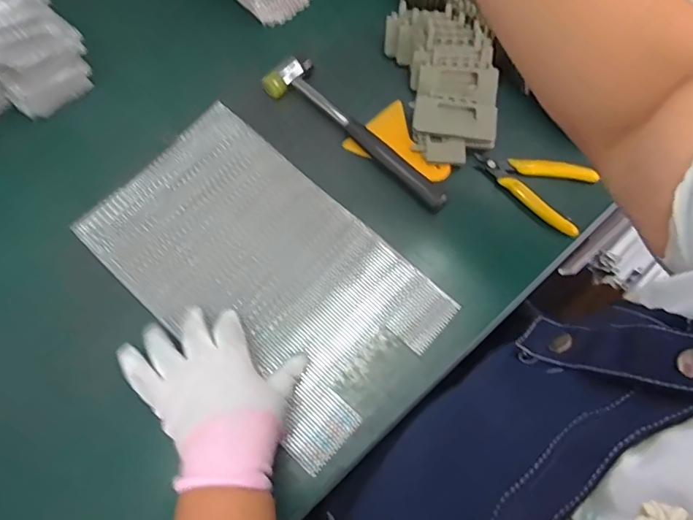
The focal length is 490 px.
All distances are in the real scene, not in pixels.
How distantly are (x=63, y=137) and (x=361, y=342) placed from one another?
39.4 cm

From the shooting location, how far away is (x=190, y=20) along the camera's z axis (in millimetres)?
552

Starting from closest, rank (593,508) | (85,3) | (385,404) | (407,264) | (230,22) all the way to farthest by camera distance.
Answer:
(593,508), (385,404), (407,264), (85,3), (230,22)

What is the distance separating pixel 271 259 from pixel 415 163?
0.591ft

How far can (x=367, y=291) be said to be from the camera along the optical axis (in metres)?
0.466

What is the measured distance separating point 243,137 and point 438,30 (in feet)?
0.806

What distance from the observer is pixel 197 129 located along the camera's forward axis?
20.40 inches

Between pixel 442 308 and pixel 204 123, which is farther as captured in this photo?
pixel 204 123

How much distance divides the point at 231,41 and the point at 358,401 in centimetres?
42.8

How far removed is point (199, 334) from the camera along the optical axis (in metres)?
0.407

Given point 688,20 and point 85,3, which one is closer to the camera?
point 688,20

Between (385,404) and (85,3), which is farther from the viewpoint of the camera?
(85,3)

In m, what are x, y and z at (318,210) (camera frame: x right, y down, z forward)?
(-0.029, -0.049, 0.488)

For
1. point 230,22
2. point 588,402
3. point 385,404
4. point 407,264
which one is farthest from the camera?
point 230,22

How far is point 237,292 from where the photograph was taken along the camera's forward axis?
1.517 feet

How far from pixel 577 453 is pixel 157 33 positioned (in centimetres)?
57.0

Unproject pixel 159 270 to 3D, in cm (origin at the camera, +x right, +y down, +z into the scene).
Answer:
(-17.8, 1.0, 46.2)

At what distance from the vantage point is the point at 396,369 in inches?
17.30

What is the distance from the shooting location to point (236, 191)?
0.497m

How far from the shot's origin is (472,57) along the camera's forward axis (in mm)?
525

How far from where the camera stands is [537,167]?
502 mm

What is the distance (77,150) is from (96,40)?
0.400 ft

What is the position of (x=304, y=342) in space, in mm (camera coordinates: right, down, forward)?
(-39, 76, 450)
